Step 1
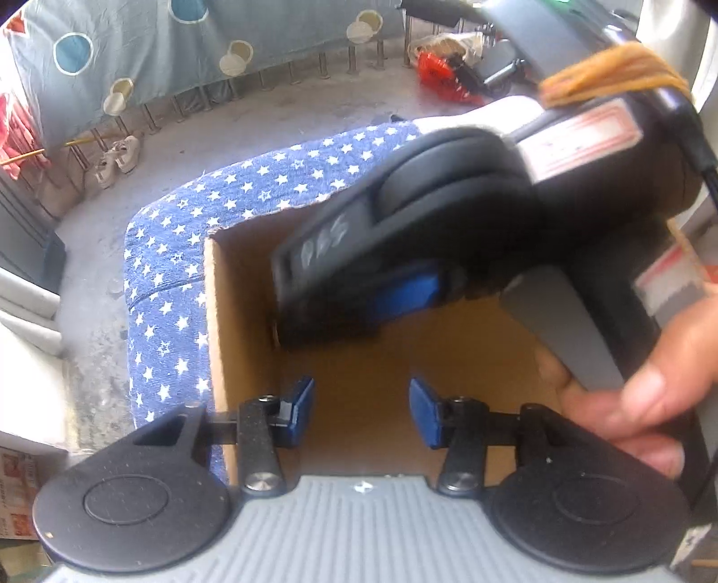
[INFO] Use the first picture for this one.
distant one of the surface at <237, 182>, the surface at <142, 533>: The surface at <237, 182>
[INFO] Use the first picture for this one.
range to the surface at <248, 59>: 117.6 centimeters
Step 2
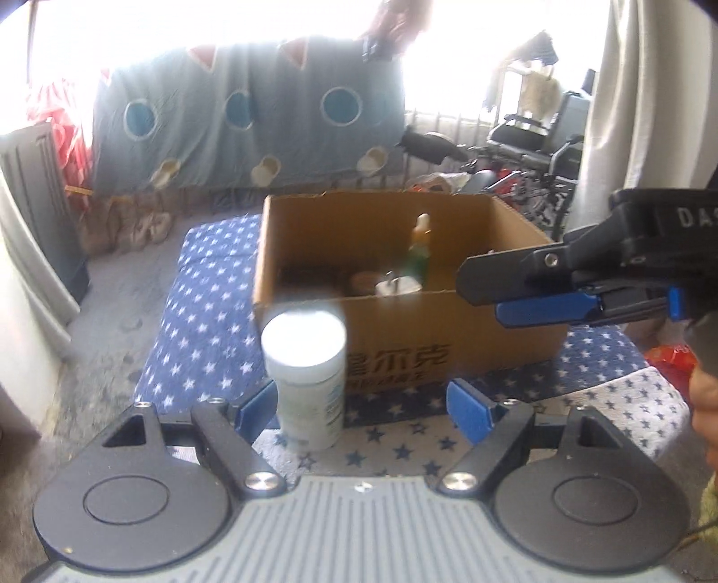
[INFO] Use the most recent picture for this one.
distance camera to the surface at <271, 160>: 169.3 centimeters
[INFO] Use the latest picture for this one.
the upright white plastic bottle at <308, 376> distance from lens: 19.5 centimeters
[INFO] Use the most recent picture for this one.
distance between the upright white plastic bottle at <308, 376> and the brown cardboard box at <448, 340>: 14.1 centimeters
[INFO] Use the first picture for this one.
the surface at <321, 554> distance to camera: 4.3 centimeters
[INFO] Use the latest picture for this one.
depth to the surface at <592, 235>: 9.4 centimeters
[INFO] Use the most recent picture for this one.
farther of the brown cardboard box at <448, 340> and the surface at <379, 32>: The surface at <379, 32>
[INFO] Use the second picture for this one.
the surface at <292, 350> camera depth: 20.1 centimeters
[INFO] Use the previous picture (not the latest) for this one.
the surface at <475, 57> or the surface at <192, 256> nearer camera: The surface at <192, 256>
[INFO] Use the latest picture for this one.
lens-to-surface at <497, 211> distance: 44.3 centimeters
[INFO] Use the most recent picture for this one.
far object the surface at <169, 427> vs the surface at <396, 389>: The surface at <396, 389>
